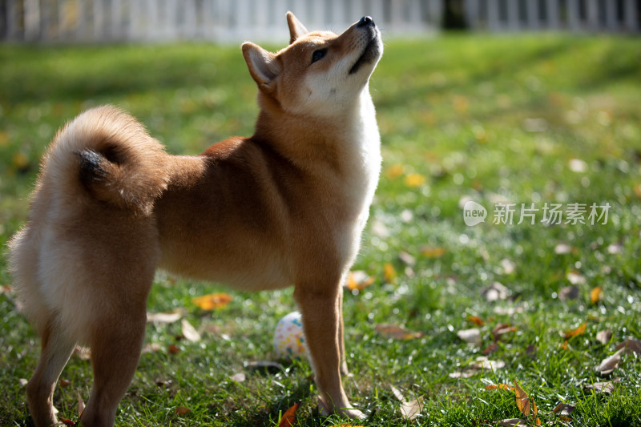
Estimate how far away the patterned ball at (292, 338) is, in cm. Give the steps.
Edges: (290, 313), (290, 359)
Physical span: about 27.0 cm
Span in pixels = 359 - 313 = 46 px
Focal length: about 600 px
Distance from the camera = focal length * physical span / span in pixels = 600 * 27.0 / 46 = 352.2 cm
